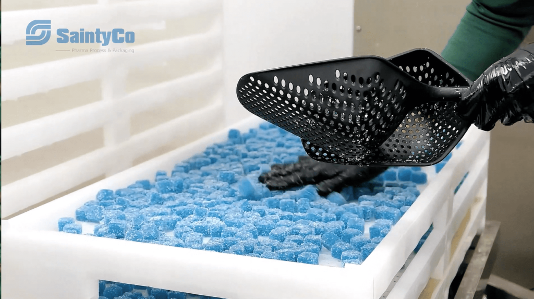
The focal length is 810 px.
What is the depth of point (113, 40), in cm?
121.4
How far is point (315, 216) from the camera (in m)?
0.971
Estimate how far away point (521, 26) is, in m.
1.130
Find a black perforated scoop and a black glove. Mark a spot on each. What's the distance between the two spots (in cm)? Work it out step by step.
Black perforated scoop: pixel (363, 107), depth ≈ 76.2 cm
Black glove: pixel (317, 175), depth ≈ 112.6 cm
Difference in the image plane ≈ 7.8 cm
Depth difference = 112.6 − 76.2 = 36.4 cm
Total distance = √(difference in the image plane² + depth difference²) = √(7.8² + 36.4²) = 37.2 cm
